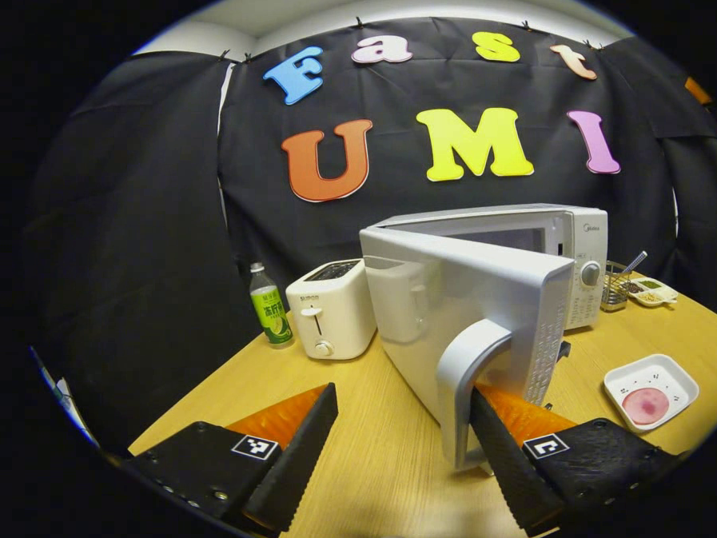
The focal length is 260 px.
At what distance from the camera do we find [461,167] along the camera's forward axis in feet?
2.19

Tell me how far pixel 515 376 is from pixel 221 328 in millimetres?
849

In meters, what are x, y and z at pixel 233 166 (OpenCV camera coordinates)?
(-0.453, -0.398, 0.754)

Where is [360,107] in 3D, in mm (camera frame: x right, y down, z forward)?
(-25, -592, 678)

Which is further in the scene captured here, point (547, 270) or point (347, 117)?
point (347, 117)

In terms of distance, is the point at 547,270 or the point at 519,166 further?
the point at 519,166

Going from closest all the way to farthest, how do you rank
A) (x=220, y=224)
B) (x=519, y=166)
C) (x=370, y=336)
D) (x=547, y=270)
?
(x=547, y=270) < (x=370, y=336) < (x=519, y=166) < (x=220, y=224)

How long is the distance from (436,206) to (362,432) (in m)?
0.67

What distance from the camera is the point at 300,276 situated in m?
0.81

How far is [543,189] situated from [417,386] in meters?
0.74

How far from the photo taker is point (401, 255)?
230mm

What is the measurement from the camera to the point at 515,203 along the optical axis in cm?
64.7

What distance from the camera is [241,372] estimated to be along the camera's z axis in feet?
1.39

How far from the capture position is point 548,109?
0.52 metres

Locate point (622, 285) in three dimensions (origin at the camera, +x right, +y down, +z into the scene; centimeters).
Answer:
(56.0, 3.7, 32.7)

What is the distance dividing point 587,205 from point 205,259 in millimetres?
1249

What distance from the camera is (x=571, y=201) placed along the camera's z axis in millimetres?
573

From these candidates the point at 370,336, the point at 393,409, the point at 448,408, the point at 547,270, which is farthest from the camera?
the point at 370,336

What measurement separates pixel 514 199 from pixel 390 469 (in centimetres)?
80.1

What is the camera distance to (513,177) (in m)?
0.63

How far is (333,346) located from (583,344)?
17.01 inches

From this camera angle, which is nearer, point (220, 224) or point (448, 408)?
point (448, 408)

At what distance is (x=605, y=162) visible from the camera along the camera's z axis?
1.574ft
